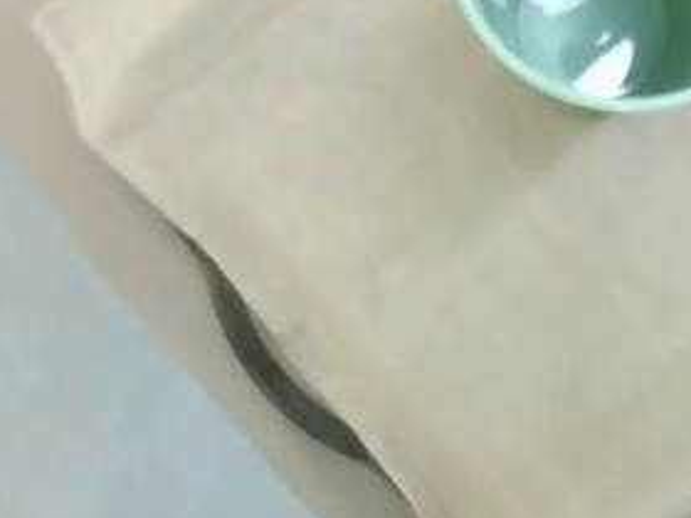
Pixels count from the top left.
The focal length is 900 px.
Is the spot at (6,279) at a shallower depth than the spot at (183,307)?

no

I want the one farther from the camera, the tan mat seen at (563,287) or the spot at (250,457).

the spot at (250,457)

Distance of the spot at (561,159) from the lens? A rough figure will do.

0.36 m

What distance is the spot at (655,48) from the camera at? A rough figure will do.

0.34 m

Can you tell how far the spot at (364,497) is from the camera? A rough figure will do.

0.39 m

